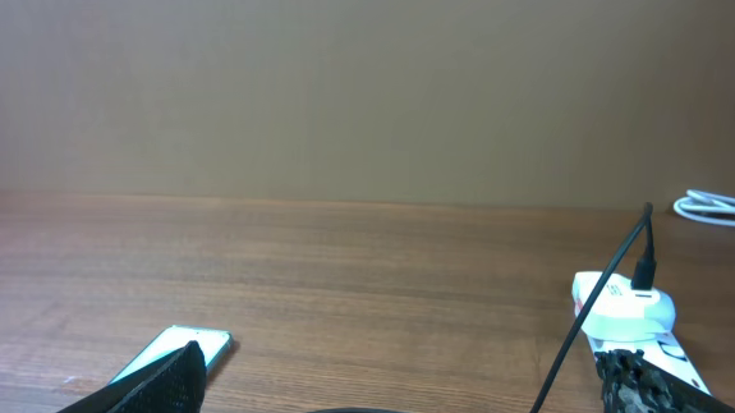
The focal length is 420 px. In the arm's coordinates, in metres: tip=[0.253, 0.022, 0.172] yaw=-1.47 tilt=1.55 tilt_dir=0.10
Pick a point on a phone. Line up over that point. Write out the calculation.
Phone: pixel (214, 339)
Spot straight below the gripper: below the picture
Offset right in the picture: about -0.168 m
Offset up in the picture: about 0.206 m
Picture right, in the arm's axes = (cos(yaw), sin(yaw)) = (cos(-1.47), sin(-1.47)) = (0.101, -0.995)
Picture up, in the arm's axes = (-sin(yaw), cos(yaw)) = (0.995, 0.101)
Move = offset right * picture right + offset up * picture up = -0.168 * (0.101, -0.995) + 0.206 * (0.995, 0.101) = (0.188, 0.188) m
Goal = tip + move = (0.253, 0.022) + (0.188, 0.188) = (0.441, 0.210) m
Distance to move = sqrt(0.188^2 + 0.188^2) = 0.266 m
Lined up already (within 0.02 m)? 0.266 >= 0.02, so no
